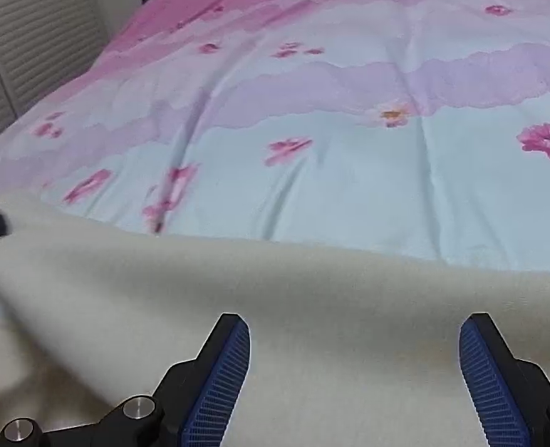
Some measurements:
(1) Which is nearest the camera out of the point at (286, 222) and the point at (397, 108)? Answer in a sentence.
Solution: Pretty sure it's the point at (286, 222).
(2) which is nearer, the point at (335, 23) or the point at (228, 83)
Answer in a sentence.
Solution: That's the point at (228, 83).
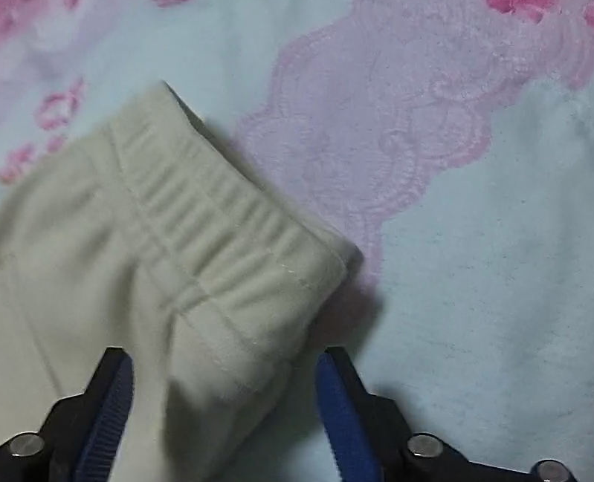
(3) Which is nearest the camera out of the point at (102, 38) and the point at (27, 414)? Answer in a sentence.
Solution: Pretty sure it's the point at (27, 414).
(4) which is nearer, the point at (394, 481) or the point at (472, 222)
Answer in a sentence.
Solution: That's the point at (394, 481).
